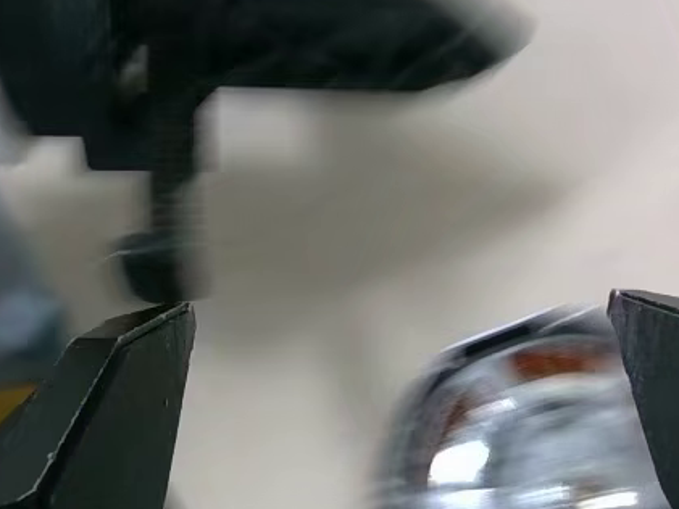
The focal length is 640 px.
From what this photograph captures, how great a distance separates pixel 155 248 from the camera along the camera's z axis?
0.401ft

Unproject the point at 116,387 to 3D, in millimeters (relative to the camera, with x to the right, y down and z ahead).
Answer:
(-25, 15, 72)

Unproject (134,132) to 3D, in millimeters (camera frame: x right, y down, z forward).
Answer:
(-41, -25, 127)

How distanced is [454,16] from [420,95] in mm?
18

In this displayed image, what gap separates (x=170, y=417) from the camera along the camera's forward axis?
9.0cm

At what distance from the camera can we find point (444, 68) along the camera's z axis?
0.449 feet

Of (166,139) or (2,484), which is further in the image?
(166,139)

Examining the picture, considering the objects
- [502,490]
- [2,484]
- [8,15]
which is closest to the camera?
[2,484]

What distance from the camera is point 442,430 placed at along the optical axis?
6.81 inches

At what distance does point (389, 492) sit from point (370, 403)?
24 mm

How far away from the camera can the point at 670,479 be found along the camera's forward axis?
3.39 inches

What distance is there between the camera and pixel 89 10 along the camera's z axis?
0.110 m

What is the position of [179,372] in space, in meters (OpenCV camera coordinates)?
(-0.025, 0.019, 0.097)

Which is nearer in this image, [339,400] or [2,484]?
[2,484]

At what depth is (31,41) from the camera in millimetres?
110

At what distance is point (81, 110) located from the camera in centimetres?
11.9

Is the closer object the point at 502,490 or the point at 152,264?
the point at 152,264

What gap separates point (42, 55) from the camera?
111 mm

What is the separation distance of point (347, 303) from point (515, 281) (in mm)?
50

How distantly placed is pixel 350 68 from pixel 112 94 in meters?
0.048

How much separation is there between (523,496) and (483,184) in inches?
3.64

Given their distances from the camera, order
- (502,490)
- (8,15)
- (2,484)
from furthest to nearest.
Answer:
(502,490), (8,15), (2,484)

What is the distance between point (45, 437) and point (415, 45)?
0.342ft
